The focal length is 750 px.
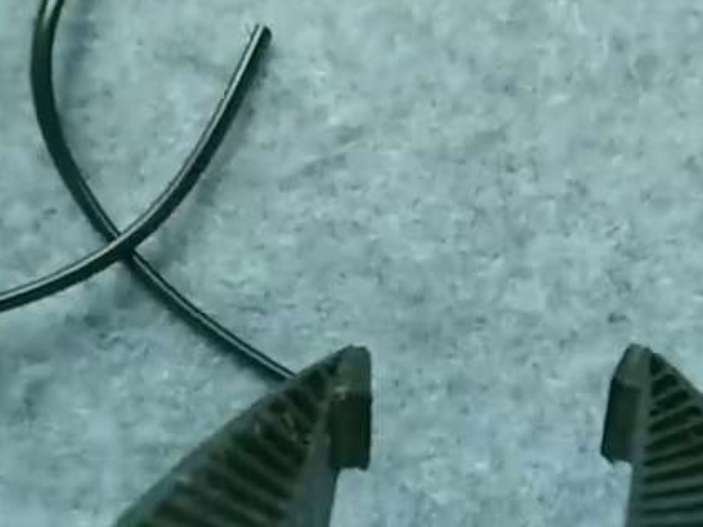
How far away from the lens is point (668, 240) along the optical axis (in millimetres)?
156

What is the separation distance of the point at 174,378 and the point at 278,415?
0.054 m

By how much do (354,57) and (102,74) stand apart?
51 mm

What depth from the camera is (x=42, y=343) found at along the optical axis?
0.157 meters

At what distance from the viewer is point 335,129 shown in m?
0.159

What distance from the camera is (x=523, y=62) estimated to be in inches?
6.27

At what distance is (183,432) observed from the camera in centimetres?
15.6

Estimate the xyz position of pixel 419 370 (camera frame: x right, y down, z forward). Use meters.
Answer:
(0.014, 0.022, 0.156)

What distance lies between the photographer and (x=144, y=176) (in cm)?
15.9

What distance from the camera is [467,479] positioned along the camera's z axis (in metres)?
0.154

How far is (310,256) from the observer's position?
0.158m

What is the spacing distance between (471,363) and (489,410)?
10mm

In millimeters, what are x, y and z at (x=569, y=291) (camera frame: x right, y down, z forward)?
(46, 6, 156)

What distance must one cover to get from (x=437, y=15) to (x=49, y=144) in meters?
0.083

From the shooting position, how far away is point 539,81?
0.159m

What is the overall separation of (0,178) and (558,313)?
117mm

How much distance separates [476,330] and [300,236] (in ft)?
0.136

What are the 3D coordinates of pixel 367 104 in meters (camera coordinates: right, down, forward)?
(0.003, -0.034, 0.159)
